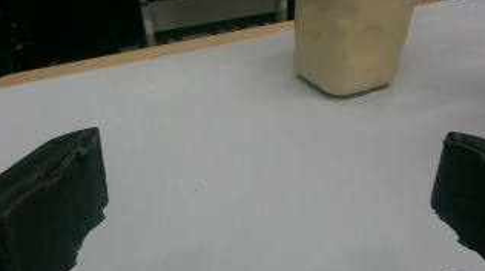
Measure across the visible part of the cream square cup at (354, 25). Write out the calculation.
True size ≈ 9.8 cm
Edges: (295, 25), (409, 25)
Apparent size = 409 − 295 = 114 px
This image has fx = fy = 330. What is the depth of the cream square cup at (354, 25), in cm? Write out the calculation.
Depth = focal length × true size / apparent size = 330 × 9.8 / 114 = 28.4 cm
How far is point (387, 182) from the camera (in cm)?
22.0
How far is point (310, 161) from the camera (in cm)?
24.1
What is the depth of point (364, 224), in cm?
19.3
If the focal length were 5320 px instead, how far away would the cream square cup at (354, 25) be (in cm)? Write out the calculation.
Depth = focal length × true size / apparent size = 5320 × 9.8 / 114 = 457.3 cm
